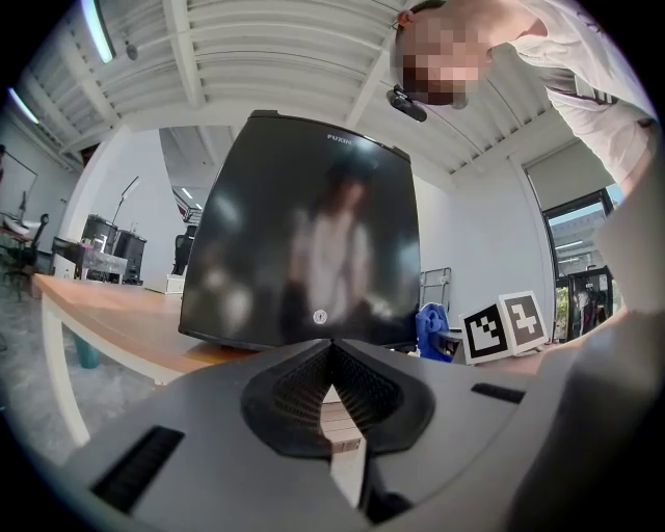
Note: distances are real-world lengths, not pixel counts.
What distance separates the spot at pixel (254,124) from the spot at pixel (391,346)? Roughly is fine.
20 inches
Tell me how far into the scene the spot at pixel (414,189) sits, measured from the camera. Roughly is fine.
13 inches
Next: the spot at pixel (399,319) or the spot at pixel (441,213), which is closer to the camera?
The spot at pixel (399,319)
Which of these two is further from the camera: the spot at pixel (391,346), the spot at pixel (213,163)?
The spot at pixel (213,163)
Please report the distance between the lens and the spot at pixel (254,124). Roughly is fine.
10 inches
Camera-to-spot at pixel (221,310) range? Roughly is fine.
7 inches
